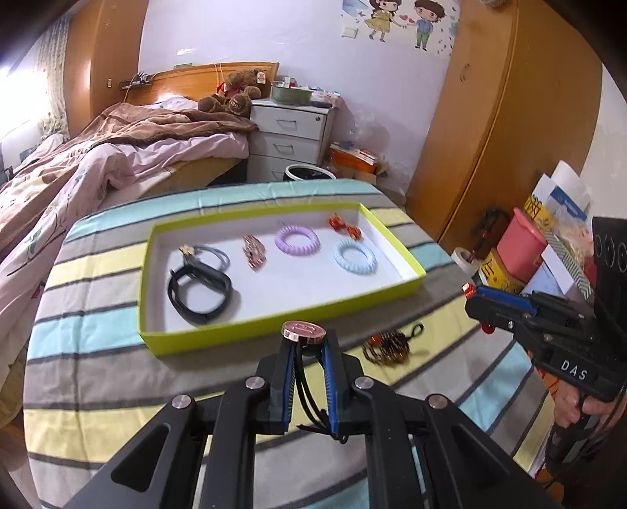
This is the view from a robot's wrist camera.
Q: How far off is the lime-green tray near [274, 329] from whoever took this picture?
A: 0.196 m.
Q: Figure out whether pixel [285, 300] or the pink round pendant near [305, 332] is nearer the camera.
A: The pink round pendant near [305, 332].
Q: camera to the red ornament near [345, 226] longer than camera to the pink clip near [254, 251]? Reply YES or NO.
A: YES.
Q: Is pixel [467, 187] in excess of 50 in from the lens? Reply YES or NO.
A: NO.
